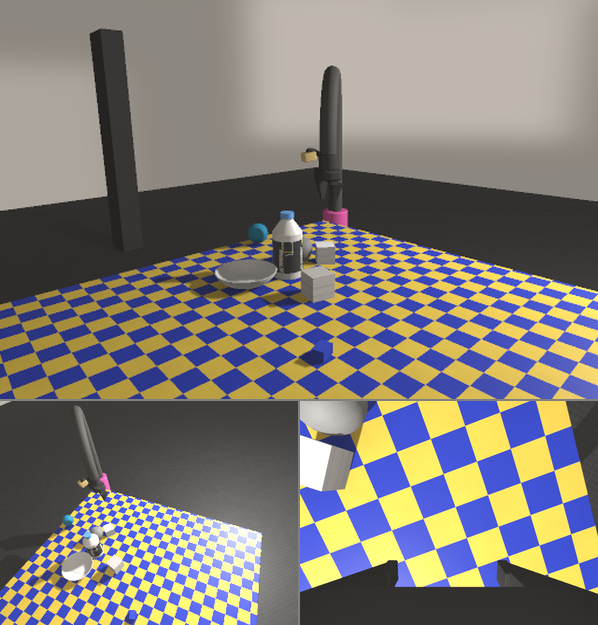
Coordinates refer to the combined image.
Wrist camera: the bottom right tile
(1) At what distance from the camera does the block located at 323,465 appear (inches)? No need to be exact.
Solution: 7 in
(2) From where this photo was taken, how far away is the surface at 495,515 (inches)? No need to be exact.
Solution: 9 in
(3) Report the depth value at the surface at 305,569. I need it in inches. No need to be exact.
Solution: 10 in
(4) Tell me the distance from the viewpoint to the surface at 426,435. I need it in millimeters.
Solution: 223 mm
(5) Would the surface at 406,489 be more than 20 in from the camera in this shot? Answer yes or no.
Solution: No
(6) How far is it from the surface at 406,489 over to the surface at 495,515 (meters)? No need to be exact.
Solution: 0.11 m
